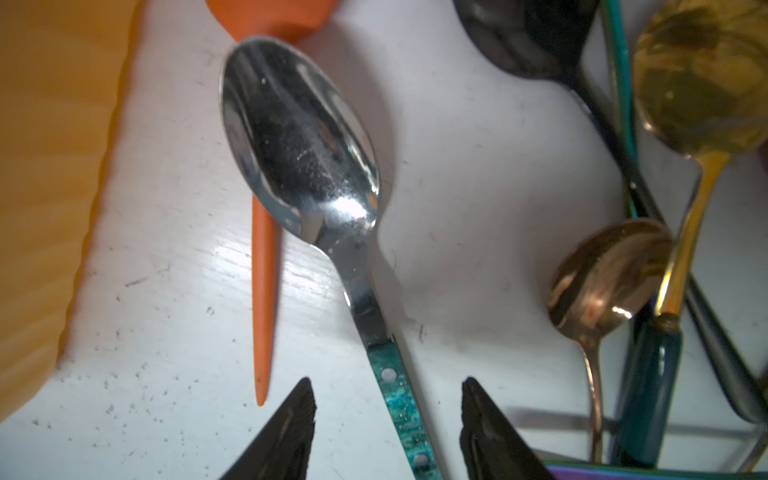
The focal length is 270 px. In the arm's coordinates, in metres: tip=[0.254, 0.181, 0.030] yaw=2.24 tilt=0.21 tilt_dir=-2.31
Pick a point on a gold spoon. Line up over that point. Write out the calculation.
Gold spoon: pixel (700, 75)
Where the gripper would land: (385, 358)
Offset right in the image: about 0.085 m
Offset up in the image: about 0.095 m
Image right, in the arm's axes = (cos(yaw), sin(yaw)) = (cos(2.24), sin(2.24)) = (-0.620, 0.784)
Image up, in the arm's axes = (-sin(yaw), cos(yaw)) = (-0.784, -0.620)
Move = offset right * image right + offset up * image up = 0.085 * (-0.620, 0.784) + 0.095 * (-0.784, -0.620) = (-0.127, 0.008) m
Target = tip + move = (0.254, 0.181) + (-0.127, 0.008) = (0.127, 0.189) m
Length of the move = sqrt((-0.127)^2 + 0.008^2) = 0.127 m
Lined up to begin with (within 0.02 m)? 0.127 >= 0.02, so no
